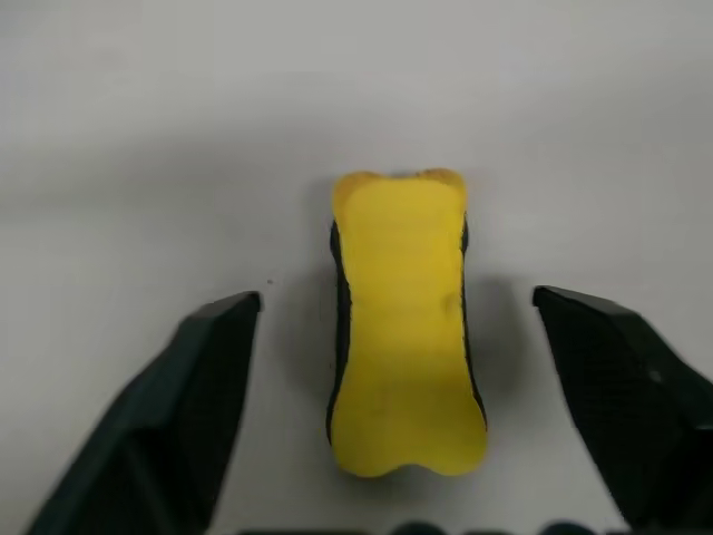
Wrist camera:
Is the spot at pixel [114, 420] or the eraser at [407, 323] the nearer one? The spot at pixel [114, 420]
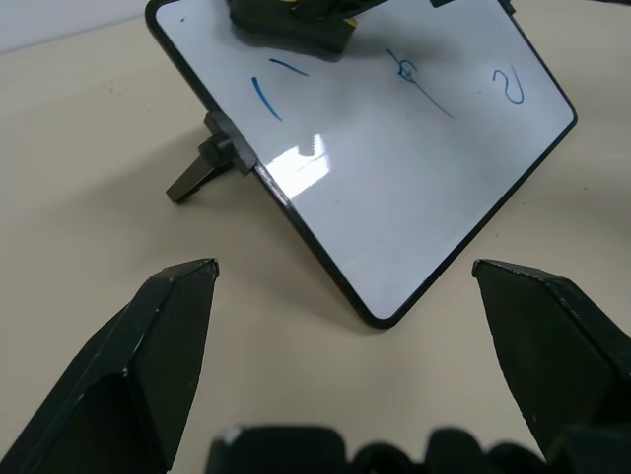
Is the spot at pixel [363, 124] or the spot at pixel [556, 168] the nearer one? The spot at pixel [363, 124]
